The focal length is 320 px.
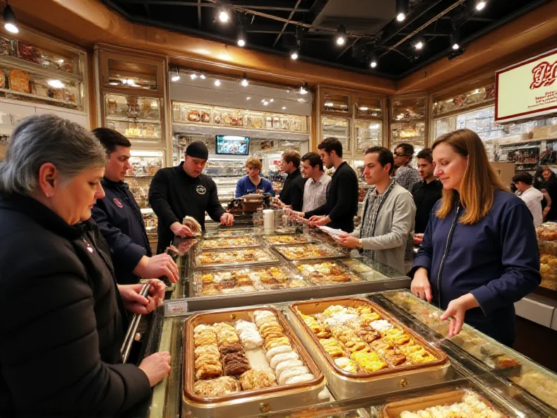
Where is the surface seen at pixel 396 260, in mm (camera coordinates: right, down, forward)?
(987, 434, 2652)

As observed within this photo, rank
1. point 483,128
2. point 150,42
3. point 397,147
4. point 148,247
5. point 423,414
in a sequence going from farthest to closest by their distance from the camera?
point 483,128 → point 150,42 → point 397,147 → point 148,247 → point 423,414

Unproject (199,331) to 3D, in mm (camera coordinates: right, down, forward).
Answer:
(-349, 540, 1392)

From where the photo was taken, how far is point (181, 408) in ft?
3.09

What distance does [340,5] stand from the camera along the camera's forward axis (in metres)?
4.63

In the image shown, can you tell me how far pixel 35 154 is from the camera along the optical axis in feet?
2.60

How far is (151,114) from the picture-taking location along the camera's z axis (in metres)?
6.22

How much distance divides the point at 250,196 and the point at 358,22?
3460 millimetres

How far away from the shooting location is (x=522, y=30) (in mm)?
5234

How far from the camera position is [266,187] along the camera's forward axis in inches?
226

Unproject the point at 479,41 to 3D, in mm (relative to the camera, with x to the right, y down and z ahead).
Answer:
(3778, -3149, 5955)

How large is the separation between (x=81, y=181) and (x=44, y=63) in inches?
227

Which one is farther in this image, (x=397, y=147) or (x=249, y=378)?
(x=397, y=147)

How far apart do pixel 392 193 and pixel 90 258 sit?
2.29 meters

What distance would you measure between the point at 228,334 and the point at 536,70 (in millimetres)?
6224

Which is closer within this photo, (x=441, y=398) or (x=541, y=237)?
(x=441, y=398)

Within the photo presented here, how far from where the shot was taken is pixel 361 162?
8.66m

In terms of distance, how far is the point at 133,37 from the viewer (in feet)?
17.7

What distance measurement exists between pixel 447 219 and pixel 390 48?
5.78 meters

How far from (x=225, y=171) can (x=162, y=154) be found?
165 cm

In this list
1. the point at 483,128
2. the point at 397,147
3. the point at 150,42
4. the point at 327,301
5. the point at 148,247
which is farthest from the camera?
the point at 483,128

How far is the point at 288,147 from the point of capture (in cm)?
831

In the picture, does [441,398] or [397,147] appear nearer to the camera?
[441,398]
